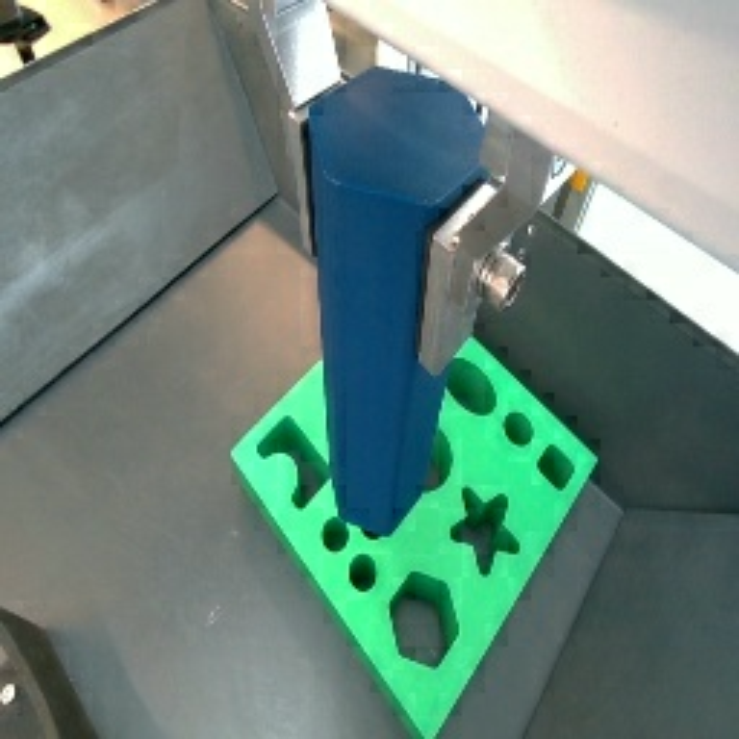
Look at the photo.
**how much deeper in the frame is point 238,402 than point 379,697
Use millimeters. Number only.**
111

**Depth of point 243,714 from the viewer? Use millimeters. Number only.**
349

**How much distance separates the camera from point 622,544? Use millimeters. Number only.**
402

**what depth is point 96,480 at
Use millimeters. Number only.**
428

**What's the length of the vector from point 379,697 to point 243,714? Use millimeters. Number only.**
107

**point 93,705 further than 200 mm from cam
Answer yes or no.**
Yes.

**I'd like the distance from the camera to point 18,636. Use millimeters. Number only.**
324

